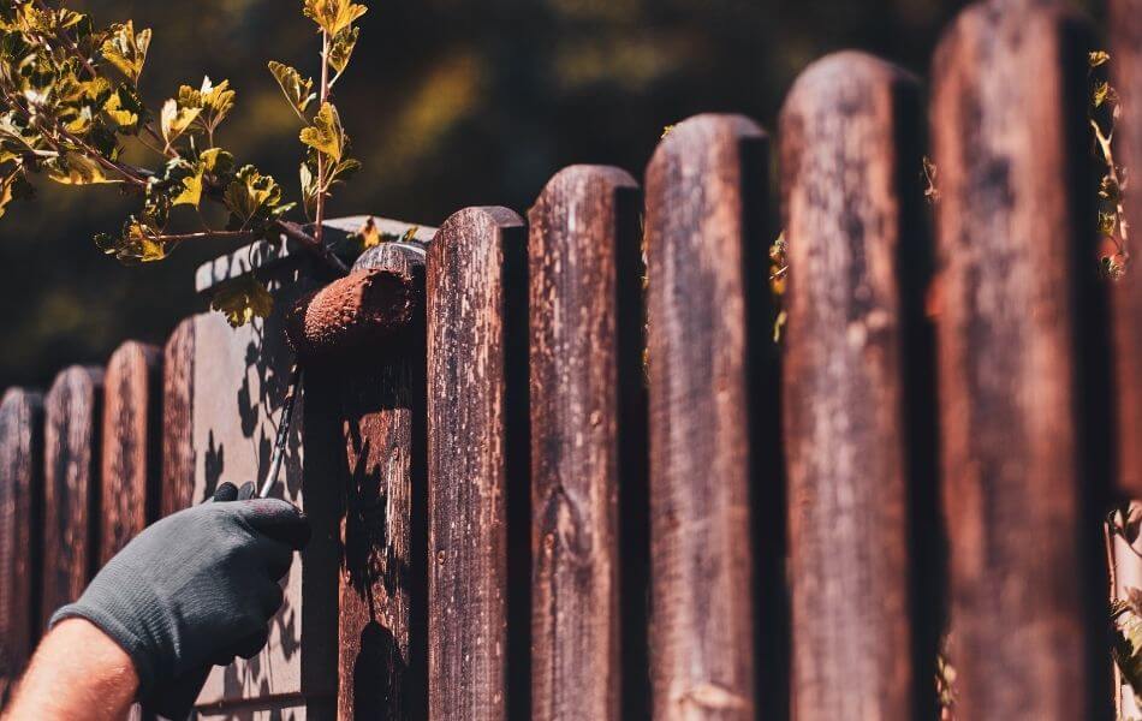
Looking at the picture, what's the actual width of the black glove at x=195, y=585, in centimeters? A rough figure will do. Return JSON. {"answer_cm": 10}
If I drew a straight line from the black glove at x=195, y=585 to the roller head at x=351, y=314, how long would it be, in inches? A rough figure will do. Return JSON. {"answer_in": 8}
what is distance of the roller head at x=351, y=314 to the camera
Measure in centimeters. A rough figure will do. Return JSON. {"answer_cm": 148}
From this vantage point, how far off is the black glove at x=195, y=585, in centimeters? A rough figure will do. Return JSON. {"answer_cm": 146}
